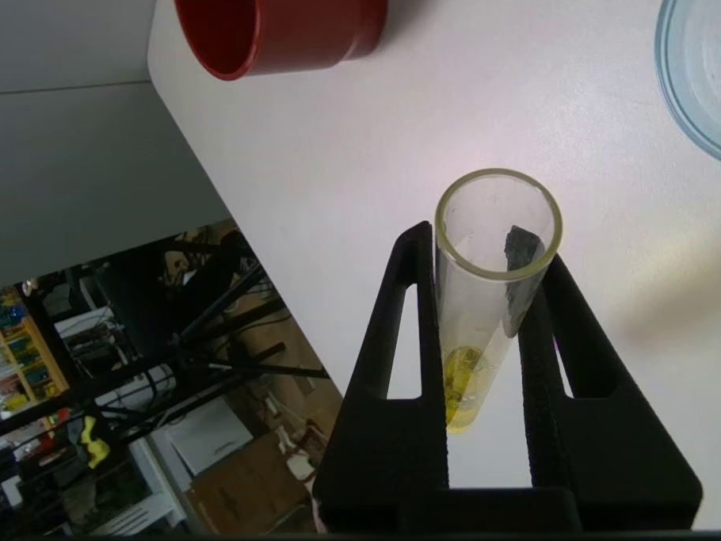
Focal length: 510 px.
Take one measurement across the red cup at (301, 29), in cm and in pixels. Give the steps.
Real size ~ 11.1 cm
Edge pixels: (182, 29), (383, 29)
Apparent size = 383 - 182 = 201 px
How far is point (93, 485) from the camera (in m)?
2.590
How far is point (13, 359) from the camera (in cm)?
182.5
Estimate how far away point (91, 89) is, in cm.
50.9
